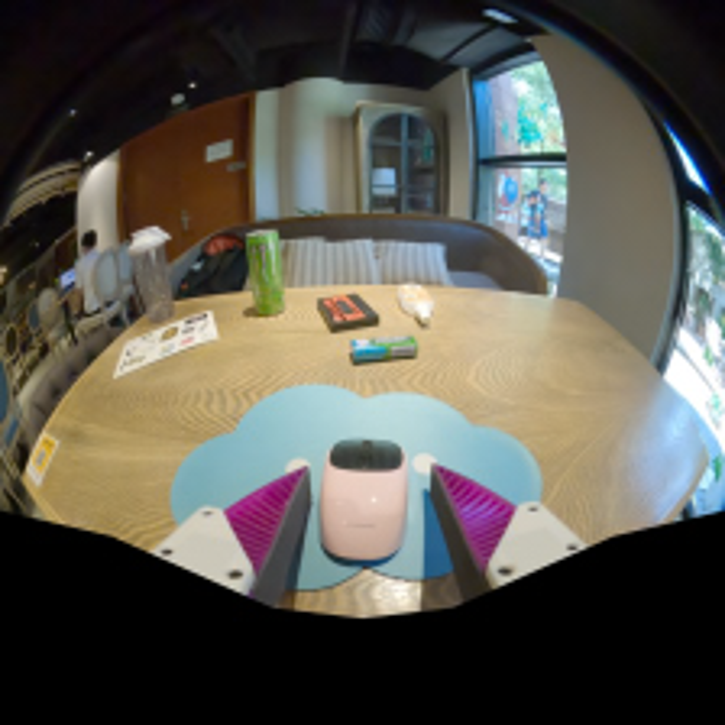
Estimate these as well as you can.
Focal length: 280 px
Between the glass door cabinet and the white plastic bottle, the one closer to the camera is the white plastic bottle.
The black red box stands 1.5 cm high.
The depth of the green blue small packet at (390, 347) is 35.1 cm.
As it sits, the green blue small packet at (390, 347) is 2.1 cm tall.
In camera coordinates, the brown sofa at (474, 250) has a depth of 138.1 cm.
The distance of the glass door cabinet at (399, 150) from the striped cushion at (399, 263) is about 167.3 cm.
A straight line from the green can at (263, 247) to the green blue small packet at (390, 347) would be 27.2 cm long.
